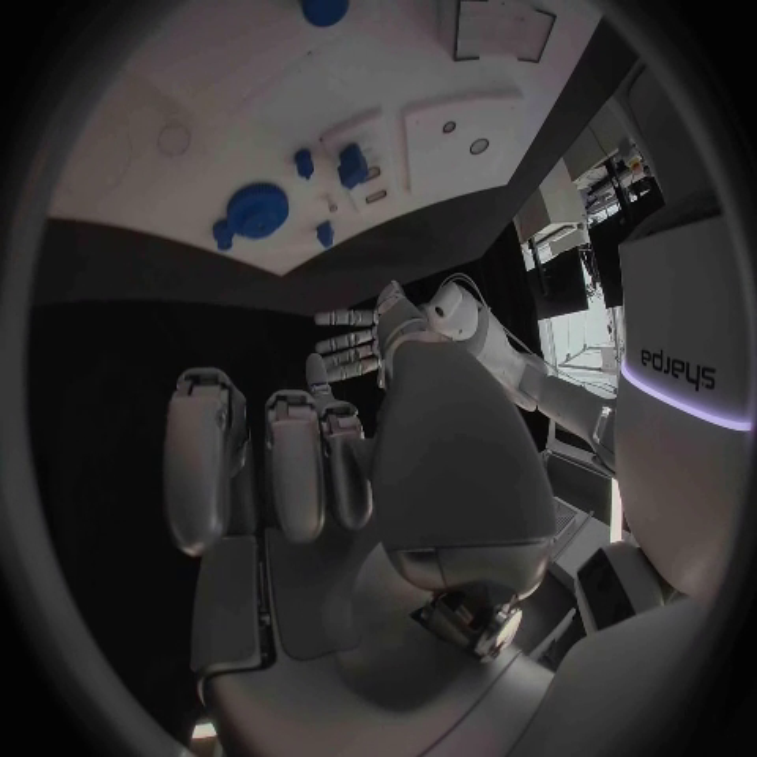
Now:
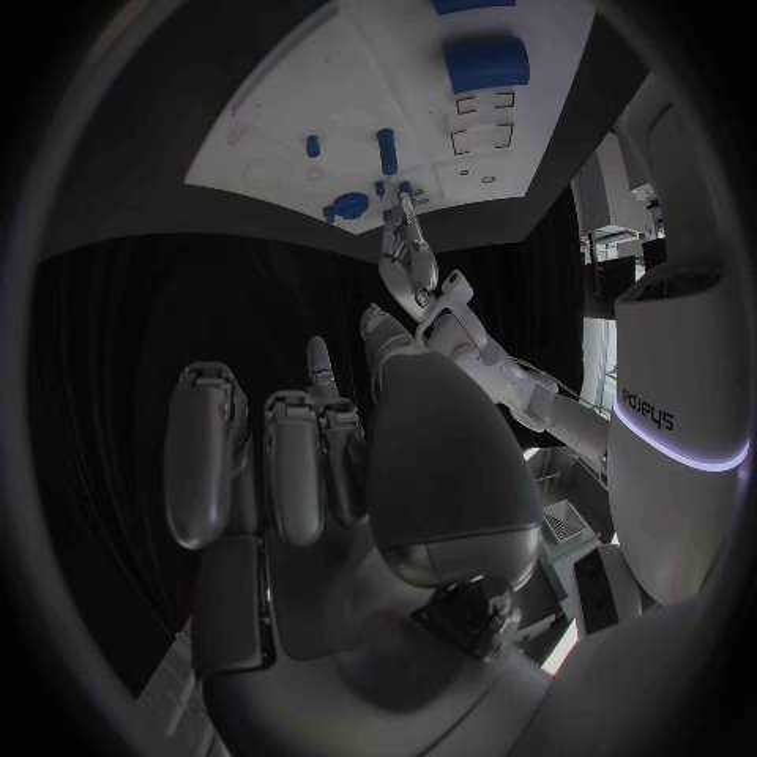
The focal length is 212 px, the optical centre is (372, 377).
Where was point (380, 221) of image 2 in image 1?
[314, 245]
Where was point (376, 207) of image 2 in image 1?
[302, 216]
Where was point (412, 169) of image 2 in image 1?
[364, 116]
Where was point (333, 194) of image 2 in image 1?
[223, 191]
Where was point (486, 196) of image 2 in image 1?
[464, 185]
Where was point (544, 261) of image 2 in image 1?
[490, 277]
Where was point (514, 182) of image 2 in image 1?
[504, 160]
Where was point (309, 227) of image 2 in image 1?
[205, 271]
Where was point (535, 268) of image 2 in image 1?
[483, 287]
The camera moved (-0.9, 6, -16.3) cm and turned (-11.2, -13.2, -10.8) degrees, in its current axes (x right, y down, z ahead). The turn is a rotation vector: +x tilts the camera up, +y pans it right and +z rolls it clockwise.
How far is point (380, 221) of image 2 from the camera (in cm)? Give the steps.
Match in image 1: (314, 245)
Lens distortion: too large to triangulate
Depth by eye ~ 41.8 cm
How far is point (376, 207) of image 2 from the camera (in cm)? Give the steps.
Match in image 1: (302, 216)
Lens distortion: too large to triangulate
Depth by eye ~ 35.0 cm
